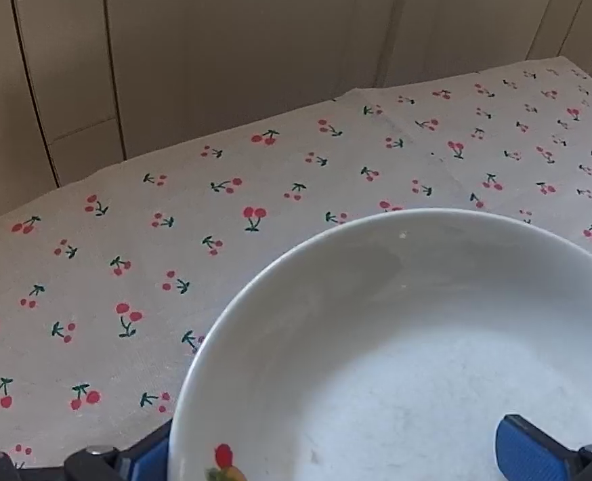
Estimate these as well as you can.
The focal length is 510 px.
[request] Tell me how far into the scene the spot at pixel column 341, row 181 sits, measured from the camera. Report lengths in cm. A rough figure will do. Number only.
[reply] 29
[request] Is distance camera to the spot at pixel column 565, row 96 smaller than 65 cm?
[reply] Yes
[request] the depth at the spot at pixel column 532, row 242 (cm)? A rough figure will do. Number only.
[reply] 17
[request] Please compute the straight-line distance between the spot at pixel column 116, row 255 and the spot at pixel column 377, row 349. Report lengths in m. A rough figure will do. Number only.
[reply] 0.14
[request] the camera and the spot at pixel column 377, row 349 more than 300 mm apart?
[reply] No
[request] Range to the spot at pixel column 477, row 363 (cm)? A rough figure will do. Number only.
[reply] 16
